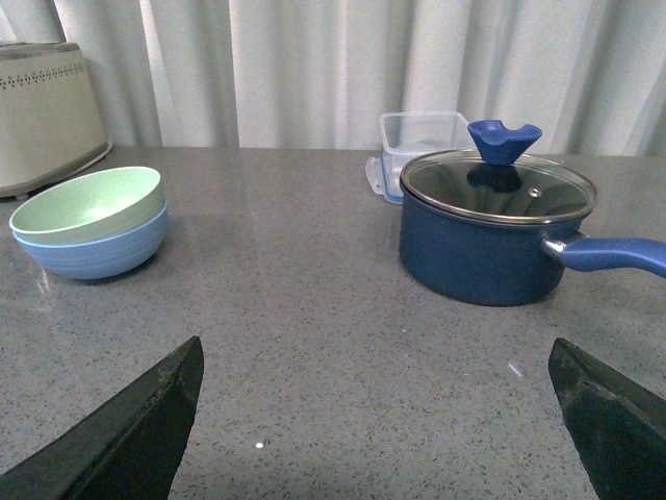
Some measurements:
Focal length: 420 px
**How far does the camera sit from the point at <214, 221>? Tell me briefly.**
Roughly 512 millimeters from the viewpoint.

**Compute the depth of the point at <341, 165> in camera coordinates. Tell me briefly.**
688 millimeters.

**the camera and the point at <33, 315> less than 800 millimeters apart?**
yes

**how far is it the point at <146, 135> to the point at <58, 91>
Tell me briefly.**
Roughly 190 millimeters.

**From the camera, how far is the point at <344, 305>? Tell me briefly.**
368 millimeters or so.

